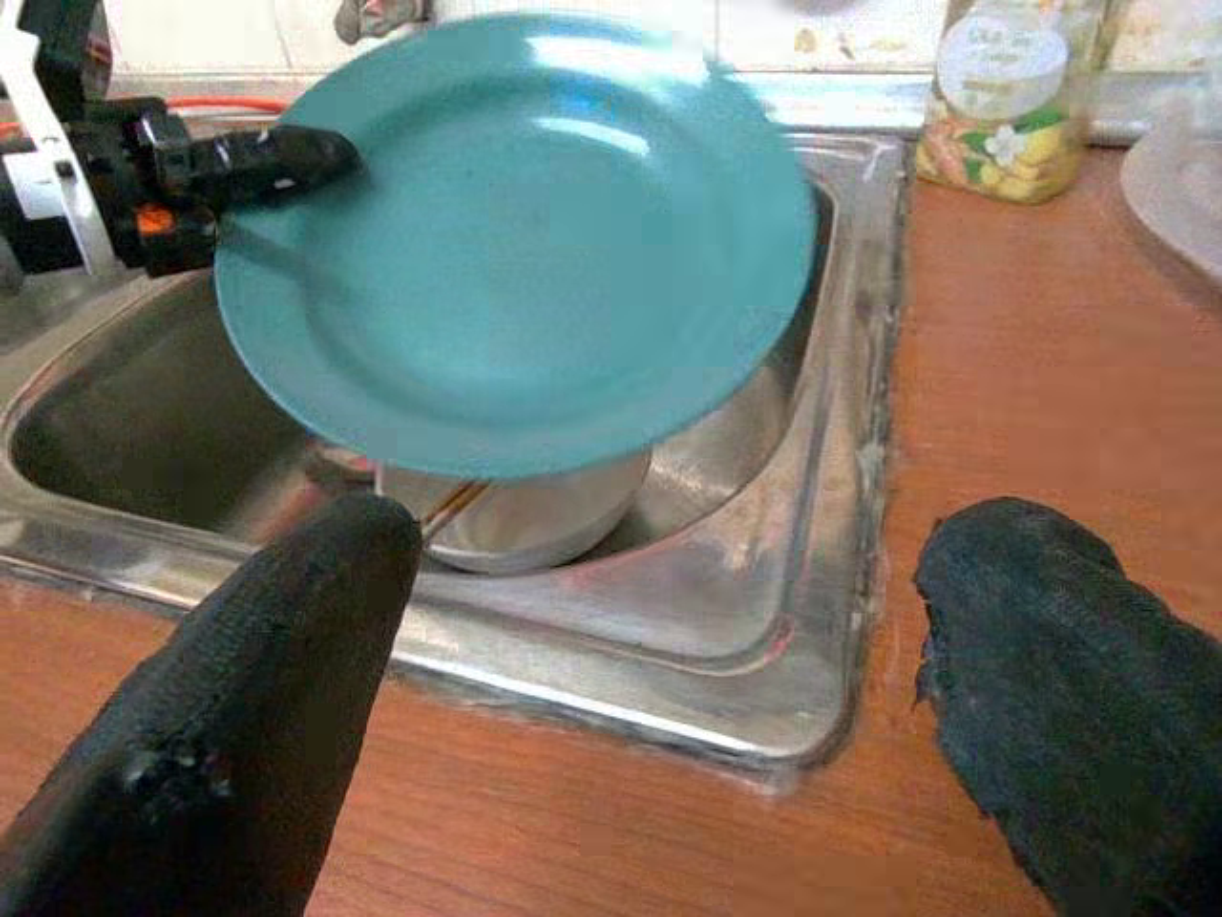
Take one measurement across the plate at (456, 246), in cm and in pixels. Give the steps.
Actual span ≈ 22.4 cm
Edge pixels: (218, 246), (814, 246)
Span in the image = 814 − 218 = 596 px
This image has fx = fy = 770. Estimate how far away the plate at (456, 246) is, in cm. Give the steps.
Depth = focal length × actual span ÷ span in the image = 770 × 22.4 ÷ 596 = 28.9 cm
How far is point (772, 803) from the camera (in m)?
0.164
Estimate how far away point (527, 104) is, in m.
0.334
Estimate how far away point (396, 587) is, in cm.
9.4
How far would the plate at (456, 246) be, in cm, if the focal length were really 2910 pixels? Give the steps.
Depth = focal length × actual span ÷ span in the image = 2910 × 22.4 ÷ 596 = 109.4 cm
